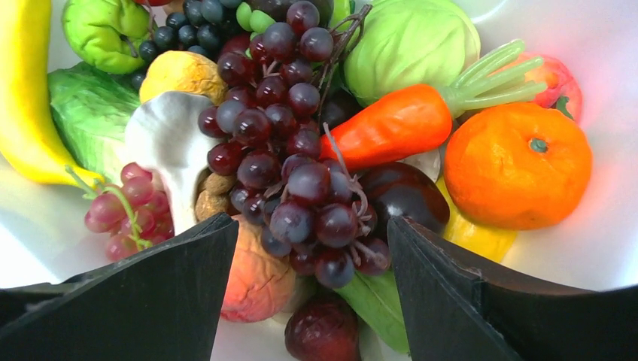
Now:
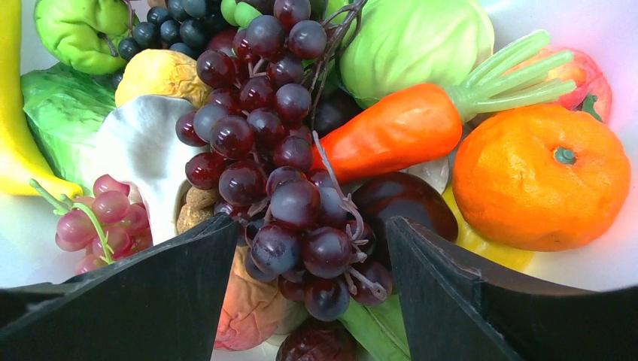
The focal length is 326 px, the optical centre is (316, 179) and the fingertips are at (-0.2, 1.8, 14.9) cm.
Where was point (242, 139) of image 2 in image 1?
[261, 129]
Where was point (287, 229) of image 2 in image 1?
[302, 204]
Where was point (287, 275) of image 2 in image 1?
[300, 249]
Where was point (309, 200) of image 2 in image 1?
[322, 179]
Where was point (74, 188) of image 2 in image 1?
[97, 176]
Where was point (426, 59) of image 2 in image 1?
[420, 62]
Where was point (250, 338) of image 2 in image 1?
[264, 308]
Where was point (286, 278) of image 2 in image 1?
[298, 252]
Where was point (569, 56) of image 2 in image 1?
[540, 61]
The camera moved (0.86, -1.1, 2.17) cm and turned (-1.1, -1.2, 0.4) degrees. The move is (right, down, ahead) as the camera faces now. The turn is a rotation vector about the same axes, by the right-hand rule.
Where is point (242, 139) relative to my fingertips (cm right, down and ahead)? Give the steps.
Same point in image 1: (261, 129)
Lens distortion: small
Without the rotation = (261, 129) rotated by (1.1, 1.2, -0.4) degrees = (267, 123)
Shift in x = 267 − 242 = 25 px
Pixels from centre = 267 − 316 = -49 px
Depth = (focal length × move right − pixels from centre × move ahead) / shift = (326 × 0.86 − (-49) × 2.17) / 25 = (280.36 − (-106.33)) / 25 = 386.69 / 25 = 15.5 cm
Right of the camera = (x − centre x) × depth / focal length = (242 − 316) × 15.5 / 326 = -3.5 cm
Down from the camera = (y − centre y) × depth / focal length = (139 − 179) × 15.5 / 326 = -1.9 cm
Offset = (right, down, depth) − fingertips = (-3.5, -1.9, 15.5) − (-0.2, 1.8, 14.9) = (-3.3, -3.7, 0.6) cm
Between the fingers? no
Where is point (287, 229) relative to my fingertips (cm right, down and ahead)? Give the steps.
Same point in image 1: (302, 204)
Lens distortion: small
Without the rotation = (302, 204) rotated by (1.1, 1.2, -0.4) degrees = (309, 198)
Shift in y = 198 − 229 = -31 px
Pixels from centre = 198 − 179 = 19 px
Depth = (focal length × move down − pixels from centre × move ahead) / shift = (326 × (-1.1) − 19 × 2.17) / (-31) = (-358.6 − 41.23) / (-31) = -399.83 / (-31) = 12.9 cm
Right of the camera = (x − centre x) × depth / focal length = (287 − 316) × 12.9 / 326 = -1.1 cm
Down from the camera = (y − centre y) × depth / focal length = (229 − 179) × 12.9 / 326 = 2.0 cm
Offset = (right, down, depth) − fingertips = (-1.1, 2.0, 12.9) − (-0.2, 1.8, 14.9) = (-0.9, 0.2, -2.0) cm
Between the fingers? maybe
